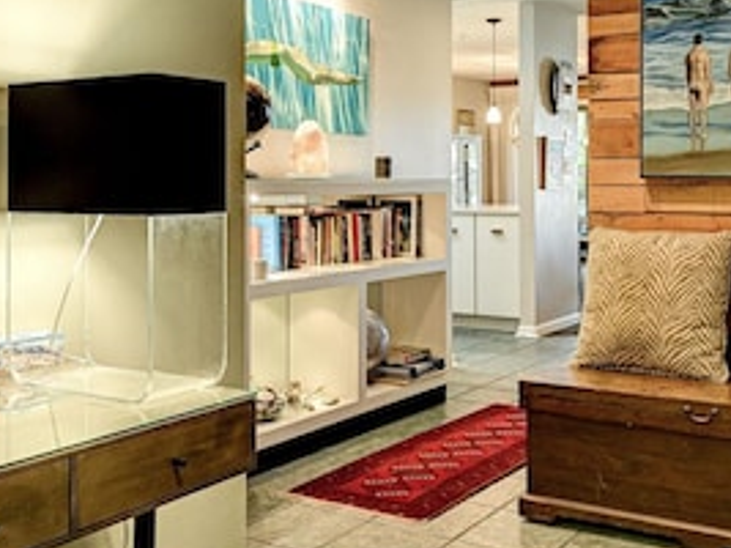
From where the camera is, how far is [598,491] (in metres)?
3.29

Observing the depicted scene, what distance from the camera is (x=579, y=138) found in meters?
7.78

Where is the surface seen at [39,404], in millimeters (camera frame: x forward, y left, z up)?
(1808, 593, -234)

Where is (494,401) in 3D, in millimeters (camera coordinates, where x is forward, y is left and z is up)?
(5227, -724, -699)

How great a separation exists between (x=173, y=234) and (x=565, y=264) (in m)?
5.60

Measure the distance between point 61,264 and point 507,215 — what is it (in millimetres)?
5598

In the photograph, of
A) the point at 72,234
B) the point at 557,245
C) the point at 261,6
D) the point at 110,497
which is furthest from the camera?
the point at 557,245

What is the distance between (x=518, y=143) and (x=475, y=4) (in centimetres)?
122

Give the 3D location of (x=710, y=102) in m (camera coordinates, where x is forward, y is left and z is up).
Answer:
(3.59, -1.37, 0.68)

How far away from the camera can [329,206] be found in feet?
15.9

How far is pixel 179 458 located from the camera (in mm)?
1717

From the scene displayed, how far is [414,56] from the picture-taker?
5595 mm

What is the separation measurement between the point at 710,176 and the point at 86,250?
247cm

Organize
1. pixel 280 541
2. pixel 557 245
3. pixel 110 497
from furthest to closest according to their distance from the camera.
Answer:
pixel 557 245 > pixel 280 541 > pixel 110 497

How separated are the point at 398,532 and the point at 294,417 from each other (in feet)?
3.57

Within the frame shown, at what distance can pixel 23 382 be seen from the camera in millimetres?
1967

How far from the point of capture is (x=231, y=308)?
2.63 meters

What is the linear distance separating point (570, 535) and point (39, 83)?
2322mm

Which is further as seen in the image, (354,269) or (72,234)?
(354,269)

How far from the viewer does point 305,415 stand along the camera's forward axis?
14.4ft

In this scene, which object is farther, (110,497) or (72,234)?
(72,234)

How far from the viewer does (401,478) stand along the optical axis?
13.0 feet

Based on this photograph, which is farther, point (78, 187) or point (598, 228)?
point (598, 228)
